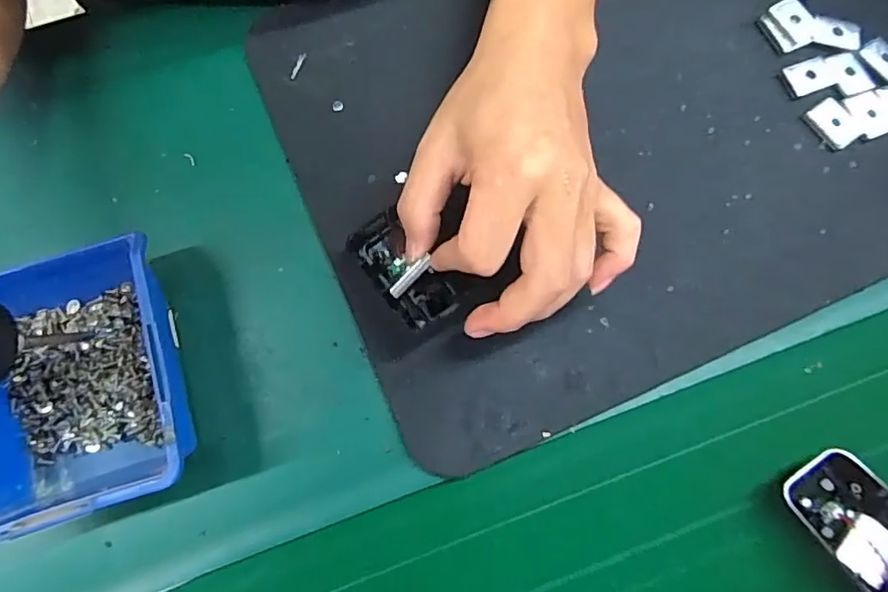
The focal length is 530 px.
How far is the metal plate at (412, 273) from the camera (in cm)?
26.7
